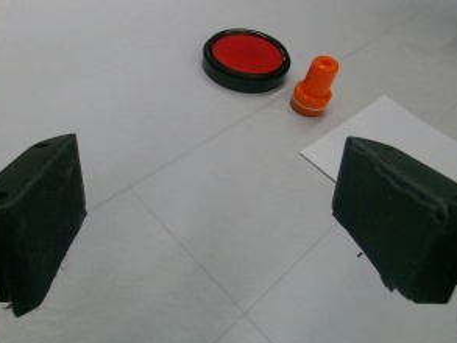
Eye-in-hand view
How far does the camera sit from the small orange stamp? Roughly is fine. 226 millimetres
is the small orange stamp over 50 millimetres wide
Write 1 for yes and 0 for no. 0
